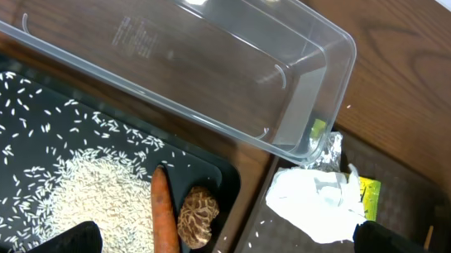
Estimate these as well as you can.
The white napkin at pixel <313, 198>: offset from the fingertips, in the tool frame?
right by 97 millimeters; down by 123 millimeters; forward by 179 millimeters
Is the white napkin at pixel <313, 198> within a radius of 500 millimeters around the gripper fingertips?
yes
